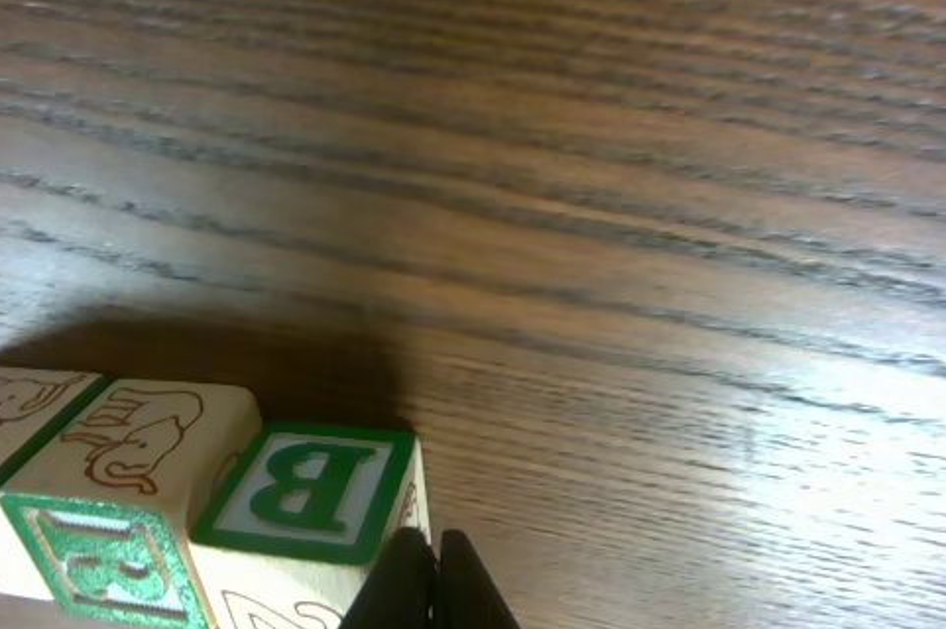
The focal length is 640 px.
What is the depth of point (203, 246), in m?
0.103
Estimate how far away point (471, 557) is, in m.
0.081
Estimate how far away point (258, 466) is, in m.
0.106
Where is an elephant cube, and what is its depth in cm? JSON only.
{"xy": [103, 500], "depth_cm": 9.3}
